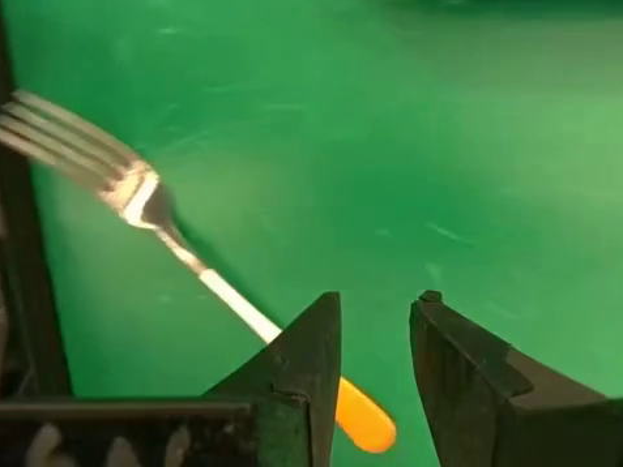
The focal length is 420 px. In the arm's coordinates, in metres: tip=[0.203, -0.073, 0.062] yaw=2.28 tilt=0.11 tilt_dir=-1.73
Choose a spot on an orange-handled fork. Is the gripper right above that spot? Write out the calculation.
Orange-handled fork: at (35, 127)
Going straight down, the gripper lands at: (373, 215)
Offset right in the picture ≈ -0.181 m
Offset up in the picture ≈ 0.046 m
Picture right, in the arm's axes = (cos(yaw), sin(yaw)) = (cos(2.28), sin(2.28)) = (-0.651, 0.759)
Picture up, in the arm's axes = (-sin(yaw), cos(yaw)) = (-0.759, -0.651)
Move = offset right × picture right + offset up × picture up = -0.181 × (-0.651, 0.759) + 0.046 × (-0.759, -0.651) = (0.083, -0.167) m
Target = tip + move = (0.203, -0.073) + (0.083, -0.167) = (0.286, -0.240) m
Distance to move = √(0.083² + (-0.167)²) = 0.186 m
Lined up (within 0.02 m)? 0.186 ≥ 0.02, so no
